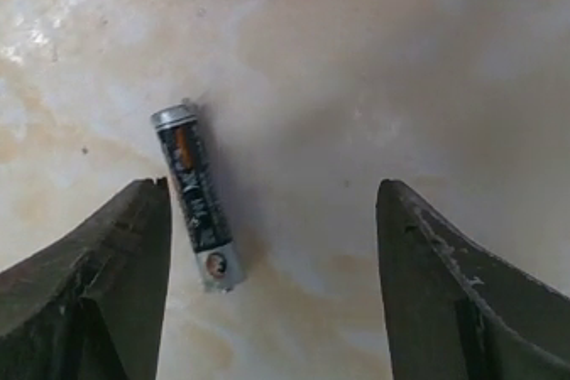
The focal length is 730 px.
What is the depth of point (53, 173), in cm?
17.8
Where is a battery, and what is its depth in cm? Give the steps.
Position in the image: (175, 122)
Opposite edges: (172, 108), (229, 290)
Size in the image = √((229 − 172)² + (290 − 108)²) = 191 px
Physical size ≈ 4.3 cm
Distance from the camera = focal length × physical size ÷ size in the image = 730 × 4.3 ÷ 191 = 16.4 cm
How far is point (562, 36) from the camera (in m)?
0.155
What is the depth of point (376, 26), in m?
0.163
